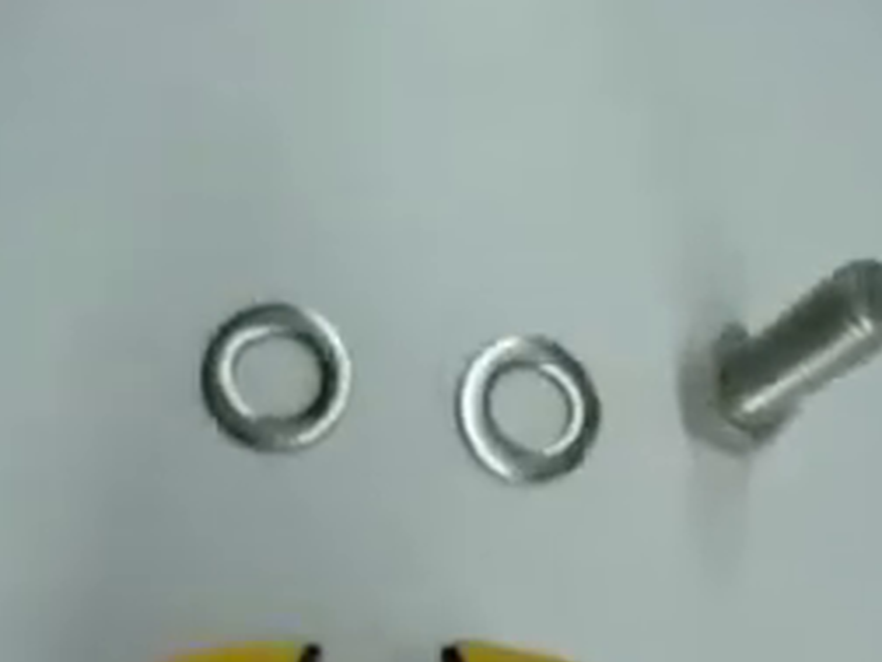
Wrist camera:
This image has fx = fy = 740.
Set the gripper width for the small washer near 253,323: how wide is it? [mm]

34 mm

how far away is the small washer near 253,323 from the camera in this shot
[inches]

7.0 in

